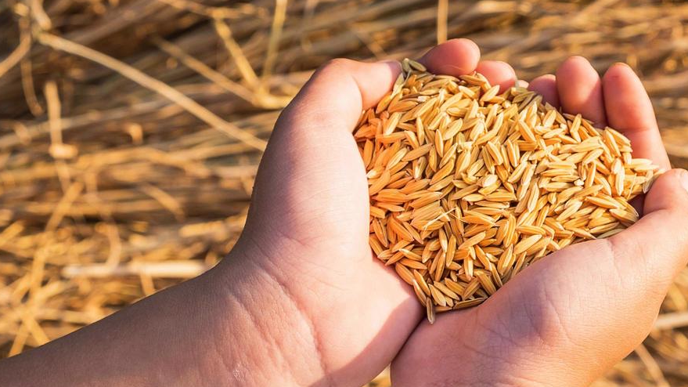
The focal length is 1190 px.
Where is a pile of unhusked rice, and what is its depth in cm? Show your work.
Location: (485, 182)
Opposite edges: (370, 182), (651, 182)
Apparent size = 651 - 370 = 281 px
True size: about 8.8 cm
Distance = focal length * true size / apparent size = 1190 * 8.8 / 281 = 37.3 cm
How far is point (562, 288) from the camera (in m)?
0.337
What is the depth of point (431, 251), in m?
0.365
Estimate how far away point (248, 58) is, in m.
0.501
